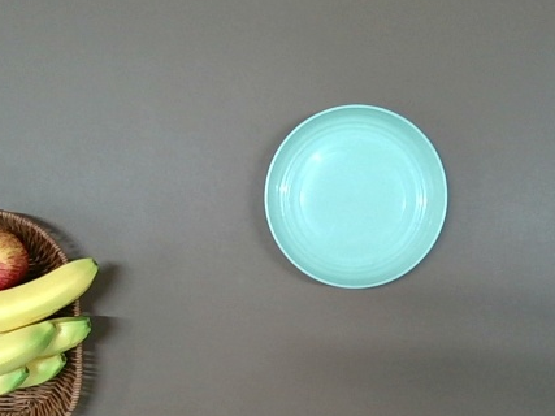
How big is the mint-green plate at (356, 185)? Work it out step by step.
Actual size ≈ 19.8 cm
Edges: (356, 105), (356, 287)
Size in the image = 287 - 105 = 182 px
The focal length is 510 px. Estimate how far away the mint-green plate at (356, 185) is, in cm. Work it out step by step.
Distance = focal length * actual size / size in the image = 510 * 19.8 / 182 = 55.5 cm
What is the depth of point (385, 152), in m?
0.563
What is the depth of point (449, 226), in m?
0.572
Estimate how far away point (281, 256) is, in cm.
57.8
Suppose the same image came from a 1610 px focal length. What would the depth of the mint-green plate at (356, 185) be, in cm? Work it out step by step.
Distance = focal length * actual size / size in the image = 1610 * 19.8 / 182 = 175.2 cm
